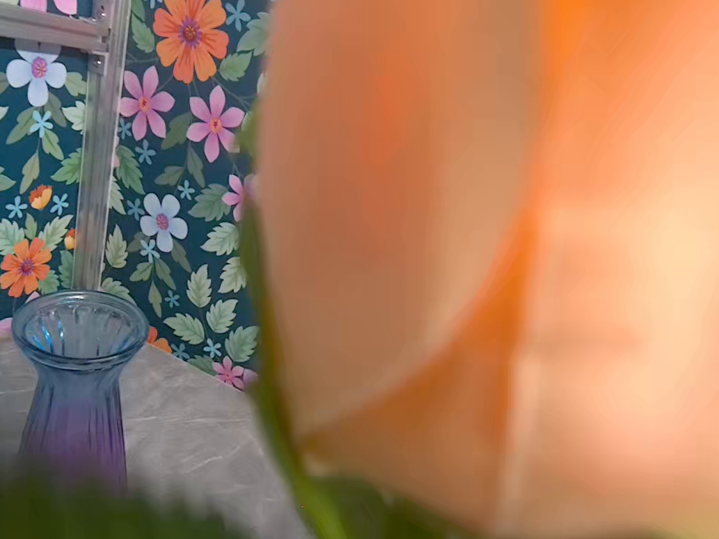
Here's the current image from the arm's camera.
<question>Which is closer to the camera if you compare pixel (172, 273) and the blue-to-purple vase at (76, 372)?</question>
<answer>blue-to-purple vase at (76, 372)</answer>
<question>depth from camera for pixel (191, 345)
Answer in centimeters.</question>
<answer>79.5</answer>
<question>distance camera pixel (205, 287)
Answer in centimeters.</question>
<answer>75.2</answer>
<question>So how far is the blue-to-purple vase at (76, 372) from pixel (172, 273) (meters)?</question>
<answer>0.446</answer>
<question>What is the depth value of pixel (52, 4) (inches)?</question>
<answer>21.7</answer>
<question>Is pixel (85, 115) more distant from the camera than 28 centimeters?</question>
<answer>yes</answer>
